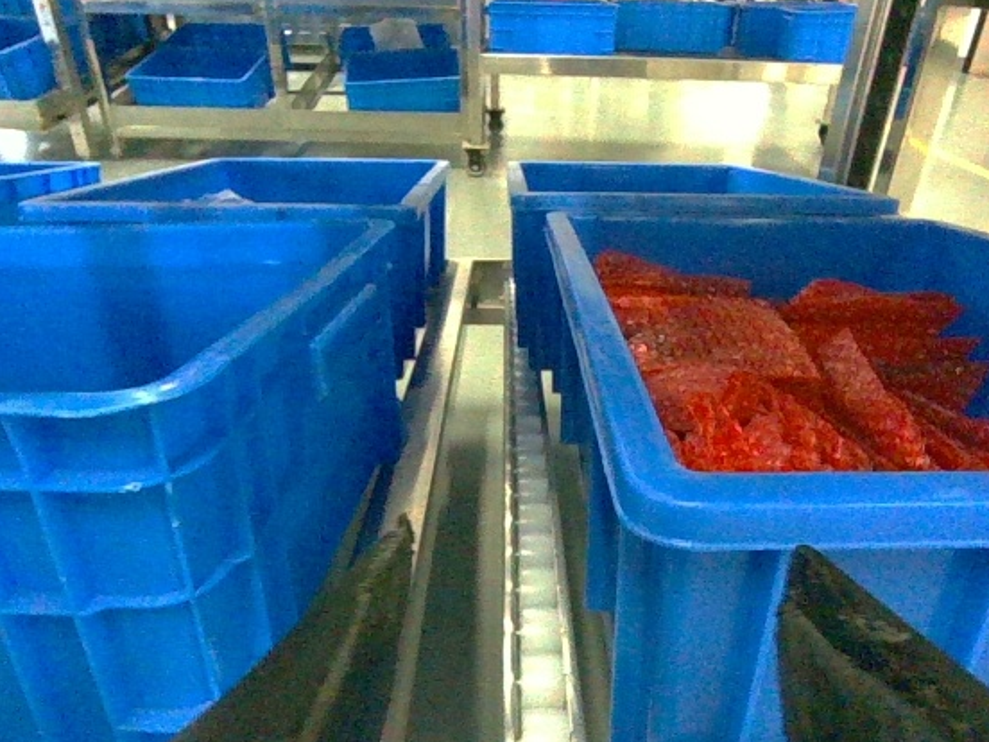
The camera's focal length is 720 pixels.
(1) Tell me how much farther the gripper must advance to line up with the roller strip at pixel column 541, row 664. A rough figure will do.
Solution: about 172 millimetres
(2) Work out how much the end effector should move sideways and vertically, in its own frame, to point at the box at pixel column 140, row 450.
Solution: left: 128 millimetres and down: 58 millimetres
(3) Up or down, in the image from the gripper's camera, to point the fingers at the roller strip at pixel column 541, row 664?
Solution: down
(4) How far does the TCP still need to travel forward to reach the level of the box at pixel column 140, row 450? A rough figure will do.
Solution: about 107 millimetres
